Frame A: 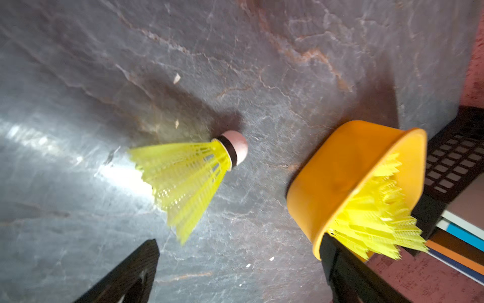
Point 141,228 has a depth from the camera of 5.9 inches.
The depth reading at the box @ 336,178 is 6.7 inches.
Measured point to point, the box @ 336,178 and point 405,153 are 4.5 inches apart.
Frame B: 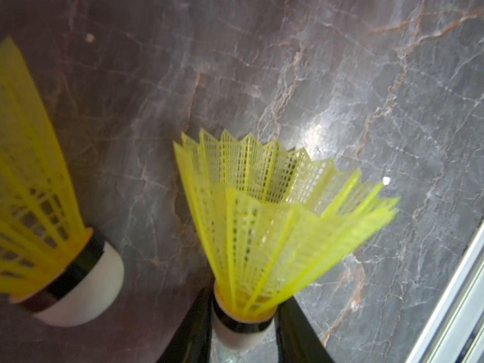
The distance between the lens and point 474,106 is 4.6 inches.
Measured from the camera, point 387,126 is 4.2 inches away.
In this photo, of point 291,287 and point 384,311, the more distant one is point 384,311.
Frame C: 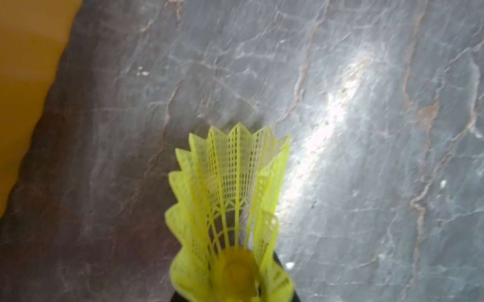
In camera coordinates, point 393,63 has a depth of 4.2 inches.
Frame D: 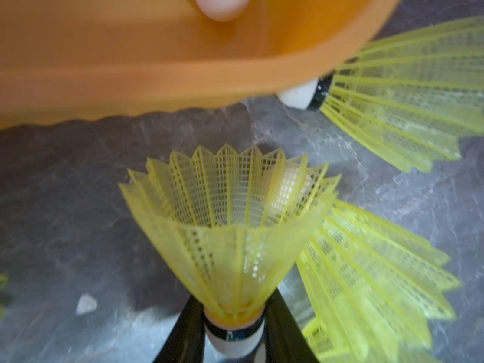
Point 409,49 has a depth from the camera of 3.3 inches.
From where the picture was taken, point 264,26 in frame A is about 4.8 inches away.
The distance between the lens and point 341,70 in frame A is 6.9 inches.
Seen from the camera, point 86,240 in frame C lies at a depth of 4.4 inches.
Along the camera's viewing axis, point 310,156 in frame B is 4.0 inches out.
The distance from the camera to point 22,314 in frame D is 3.4 inches.
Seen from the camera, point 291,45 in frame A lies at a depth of 5.4 inches.
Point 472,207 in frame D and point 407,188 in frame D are 2.7 inches apart.
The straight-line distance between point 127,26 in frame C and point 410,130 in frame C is 5.8 inches.
